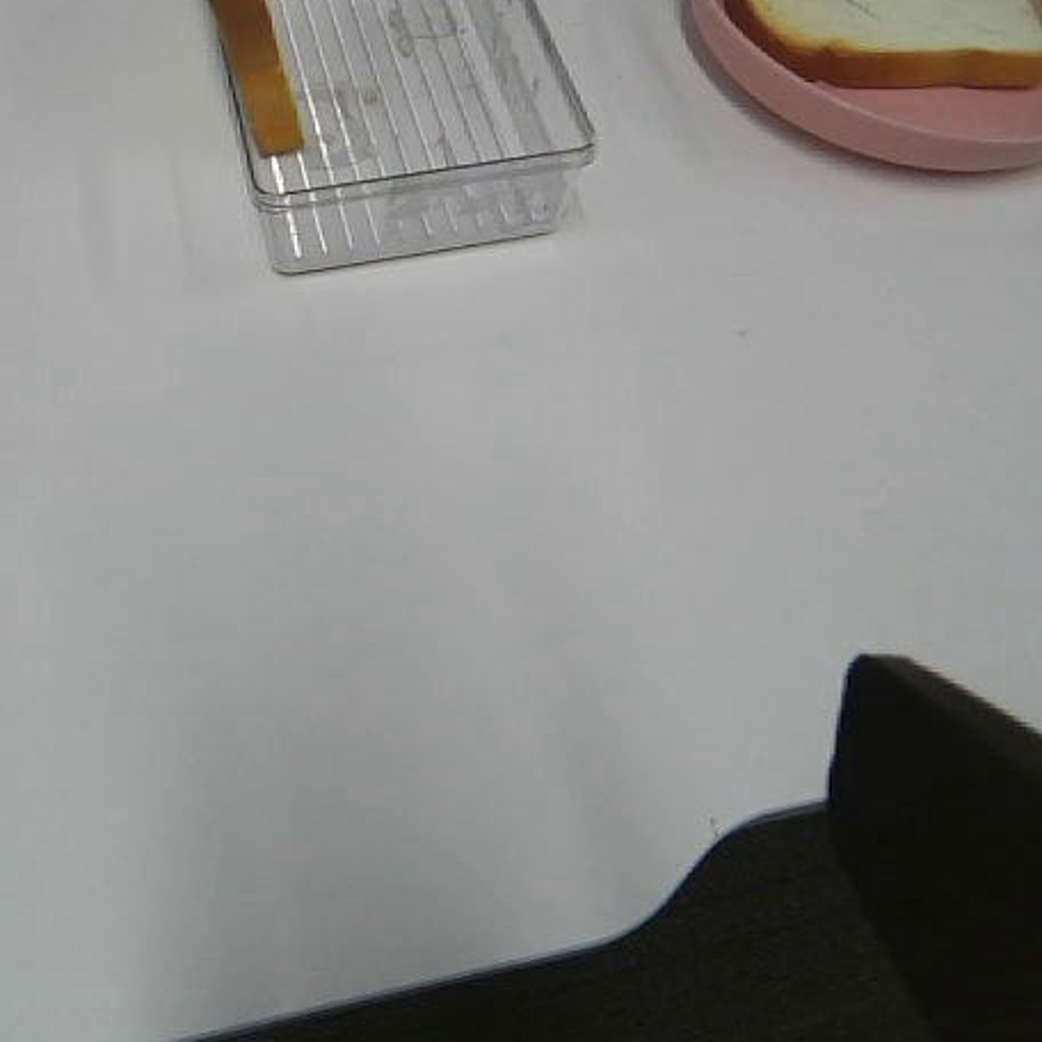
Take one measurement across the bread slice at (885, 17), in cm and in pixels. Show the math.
Physical span ≈ 13.4 cm
Edges: (736, 17), (1038, 17)
Span in the image = 1038 − 736 = 302 px
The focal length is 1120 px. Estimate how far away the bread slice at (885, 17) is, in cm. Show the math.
Depth = focal length × physical span ÷ span in the image = 1120 × 13.4 ÷ 302 = 49.7 cm
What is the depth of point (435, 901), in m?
0.327
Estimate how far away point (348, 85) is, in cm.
51.0
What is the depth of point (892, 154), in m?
0.477
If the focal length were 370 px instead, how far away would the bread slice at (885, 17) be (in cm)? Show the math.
Depth = focal length × physical span ÷ span in the image = 370 × 13.4 ÷ 302 = 16.4 cm
